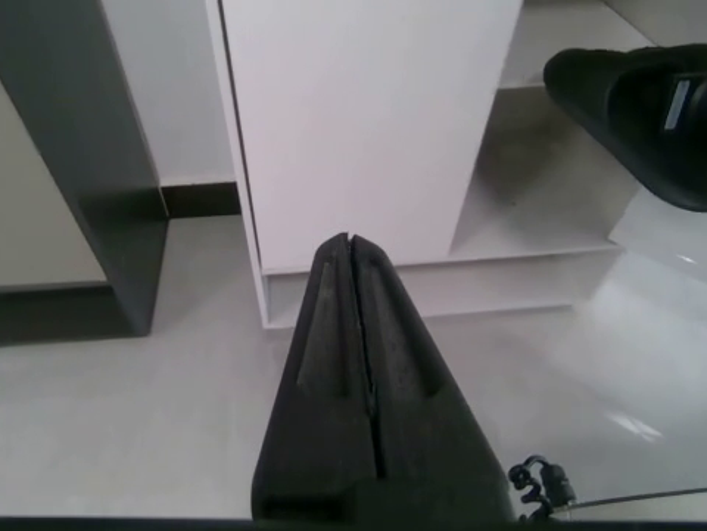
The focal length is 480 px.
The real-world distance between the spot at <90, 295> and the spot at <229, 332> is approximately 22.0 centimeters.
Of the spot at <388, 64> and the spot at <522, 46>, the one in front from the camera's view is the spot at <388, 64>.
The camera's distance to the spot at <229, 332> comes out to 71.2 centimeters.
